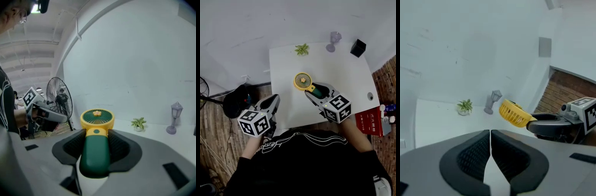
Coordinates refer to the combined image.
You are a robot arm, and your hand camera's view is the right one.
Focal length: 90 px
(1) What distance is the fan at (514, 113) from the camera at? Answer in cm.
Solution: 18.3
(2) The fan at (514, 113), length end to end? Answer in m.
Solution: 0.074
